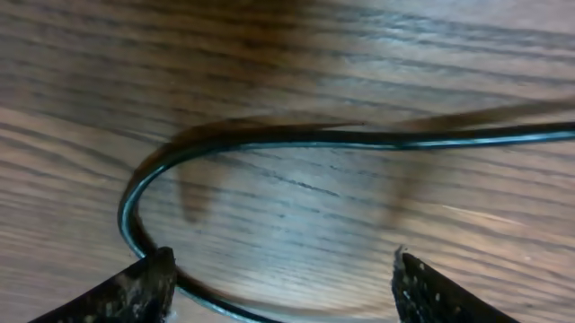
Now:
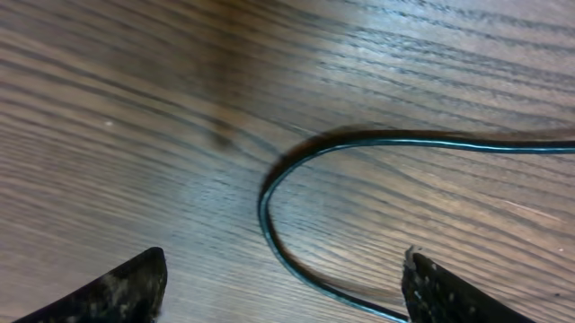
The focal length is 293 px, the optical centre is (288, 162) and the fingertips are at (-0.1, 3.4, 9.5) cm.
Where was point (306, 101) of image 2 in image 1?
[135, 98]
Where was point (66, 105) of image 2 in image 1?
out of view
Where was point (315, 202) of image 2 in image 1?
[194, 221]
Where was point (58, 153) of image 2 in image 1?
out of view
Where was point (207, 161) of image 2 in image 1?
[44, 181]
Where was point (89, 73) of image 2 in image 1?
out of view
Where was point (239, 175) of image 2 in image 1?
[87, 195]
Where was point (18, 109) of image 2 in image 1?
out of view
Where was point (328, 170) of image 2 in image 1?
[196, 182]
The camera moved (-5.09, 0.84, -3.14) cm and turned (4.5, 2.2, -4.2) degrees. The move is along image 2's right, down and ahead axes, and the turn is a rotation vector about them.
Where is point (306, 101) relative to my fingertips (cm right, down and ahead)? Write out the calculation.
Same point in image 1: (135, 98)
Lens distortion: small
Corrected for the turn = (135, 98) rotated by (-4.5, -2.2, 4.2) degrees = (127, 109)
Disparity in x = 127 − 306 = -179 px
Pixels from centre = 127 − 288 = -161 px
Depth = (focal length × move right − pixels from centre × move ahead) ÷ disparity = (293 × (-5.09) − (-161) × (-3.14)) ÷ (-179) = (-1491.37 − 505.54) ÷ (-179) = -1996.91 ÷ (-179) = 11.2 cm
Right of the camera = (x − centre x) × depth ÷ focal length = (306 − 288) × 11.2 ÷ 293 = 0.7 cm
Down from the camera = (y − centre y) × depth ÷ focal length = (101 − 162) × 11.2 ÷ 293 = -2.3 cm
Offset = (right, down, depth) − fingertips = (0.7, -2.3, 11.2) − (-0.1, 3.4, 9.5) = (0.8, -5.7, 1.7) cm
Between the fingers? no
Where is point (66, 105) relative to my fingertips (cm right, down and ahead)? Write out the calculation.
Same point in image 1: out of view, so can't triangulate
Depth by eye ≈ 11.4 cm
Right of the camera = (x − centre x) × depth ÷ focal length = (66 − 288) × 11.4 ÷ 293 = -8.6 cm
Down from the camera = (y − centre y) × depth ÷ focal length = (105 − 162) × 11.4 ÷ 293 = -2.2 cm
Offset = (right, down, depth) − fingertips = (-8.6, -2.2, 11.4) − (-0.1, 3.4, 9.5) = (-8.5, -5.6, 1.9) cm
Between the fingers? no
